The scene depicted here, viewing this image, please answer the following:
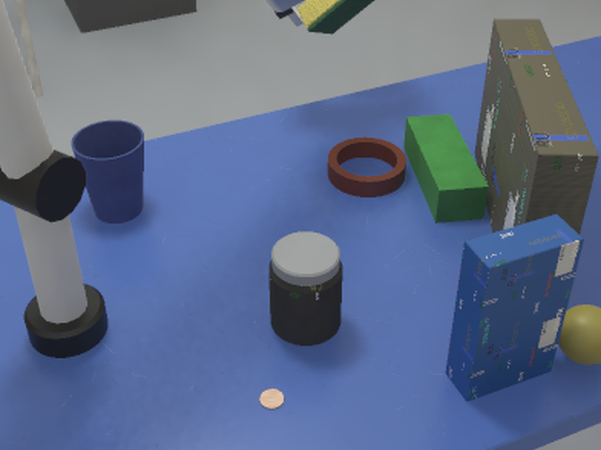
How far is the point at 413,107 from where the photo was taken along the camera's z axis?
1.206 m

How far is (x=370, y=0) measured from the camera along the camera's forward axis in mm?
1136

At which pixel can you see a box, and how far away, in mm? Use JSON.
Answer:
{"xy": [511, 305], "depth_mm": 737}

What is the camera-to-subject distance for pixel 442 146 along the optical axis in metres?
1.043

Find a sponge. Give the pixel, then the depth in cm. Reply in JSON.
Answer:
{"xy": [336, 5], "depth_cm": 111.4}

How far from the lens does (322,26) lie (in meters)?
1.153

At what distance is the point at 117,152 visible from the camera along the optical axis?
101.4cm

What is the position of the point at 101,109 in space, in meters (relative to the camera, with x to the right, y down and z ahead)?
(-0.636, -0.371, 2.694)

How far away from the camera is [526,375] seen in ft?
2.673

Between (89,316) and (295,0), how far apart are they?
47.1cm

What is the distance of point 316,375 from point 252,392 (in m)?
0.064

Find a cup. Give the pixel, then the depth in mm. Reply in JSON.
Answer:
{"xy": [112, 175], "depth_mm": 949}

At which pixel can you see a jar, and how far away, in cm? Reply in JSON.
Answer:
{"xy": [305, 288], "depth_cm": 80.2}

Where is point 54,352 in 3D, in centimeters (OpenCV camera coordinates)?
(-24.0, 12.4, 83.2)

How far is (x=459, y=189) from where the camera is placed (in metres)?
0.975

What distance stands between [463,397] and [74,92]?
7.387ft

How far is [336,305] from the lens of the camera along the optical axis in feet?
2.734
